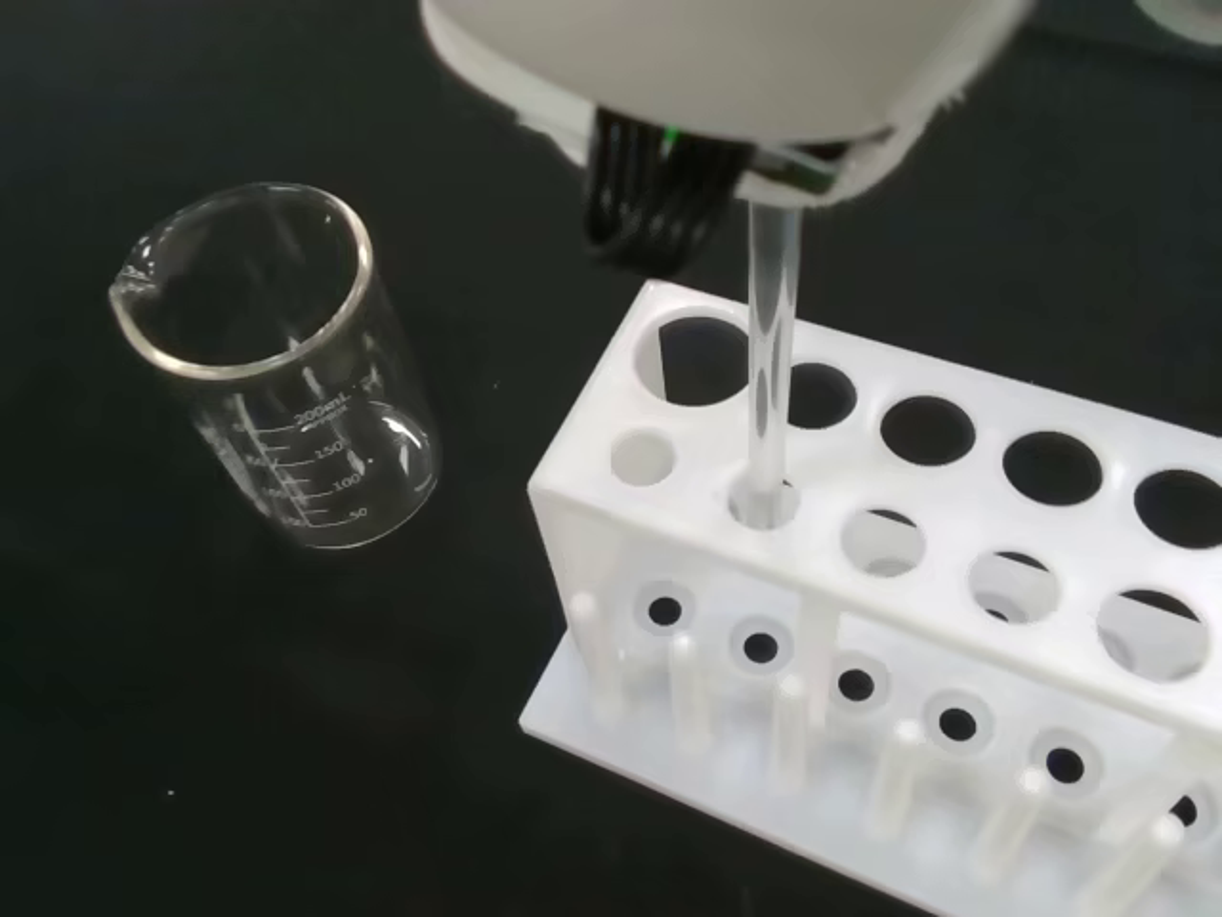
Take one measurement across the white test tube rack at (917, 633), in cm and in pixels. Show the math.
True span ≈ 13.4 cm
Edges: (828, 865), (967, 369)
Span in the image = √((967 − 828)² + (865 − 369)²) = 515 px
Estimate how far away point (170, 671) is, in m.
0.362
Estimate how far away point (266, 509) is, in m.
0.366
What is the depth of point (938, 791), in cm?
31.4
